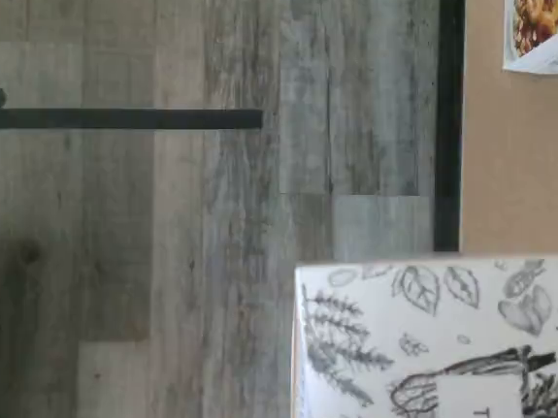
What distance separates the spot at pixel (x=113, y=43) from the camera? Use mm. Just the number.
559
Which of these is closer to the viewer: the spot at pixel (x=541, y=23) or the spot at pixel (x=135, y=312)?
spot at pixel (x=541, y=23)
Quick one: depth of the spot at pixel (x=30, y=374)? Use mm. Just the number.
537
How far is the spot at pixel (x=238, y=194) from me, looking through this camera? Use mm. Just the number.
555
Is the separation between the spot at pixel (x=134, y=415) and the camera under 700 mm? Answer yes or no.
Yes.
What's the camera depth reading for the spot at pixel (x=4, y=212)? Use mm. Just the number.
546
